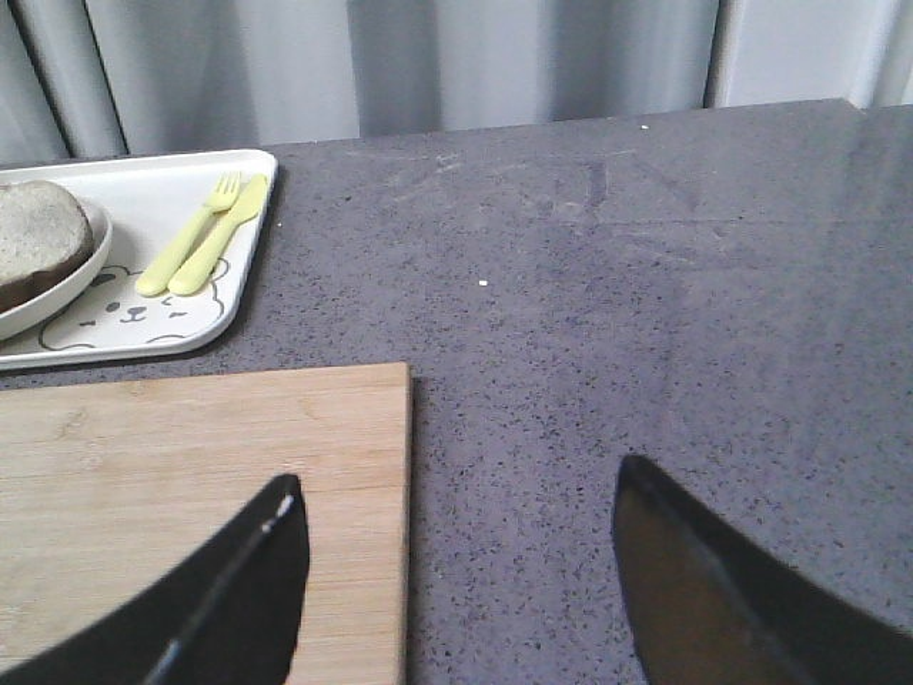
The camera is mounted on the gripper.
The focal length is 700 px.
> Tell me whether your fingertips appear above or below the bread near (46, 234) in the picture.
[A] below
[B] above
A
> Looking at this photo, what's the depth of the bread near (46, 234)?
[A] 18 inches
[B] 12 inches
A
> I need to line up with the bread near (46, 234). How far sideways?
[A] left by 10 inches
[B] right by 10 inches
A
